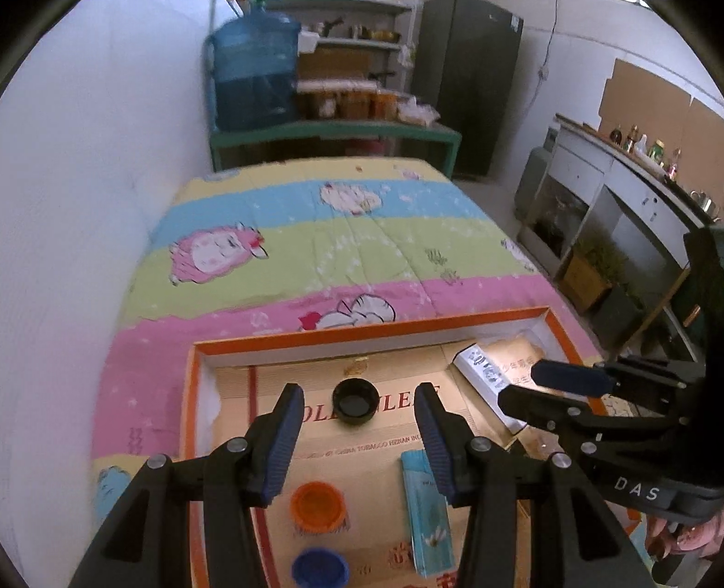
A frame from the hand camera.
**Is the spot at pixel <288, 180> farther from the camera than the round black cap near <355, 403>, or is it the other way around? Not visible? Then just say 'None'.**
spot at pixel <288, 180>

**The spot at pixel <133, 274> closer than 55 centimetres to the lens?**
yep

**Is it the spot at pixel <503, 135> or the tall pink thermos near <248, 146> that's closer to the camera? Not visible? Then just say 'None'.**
None

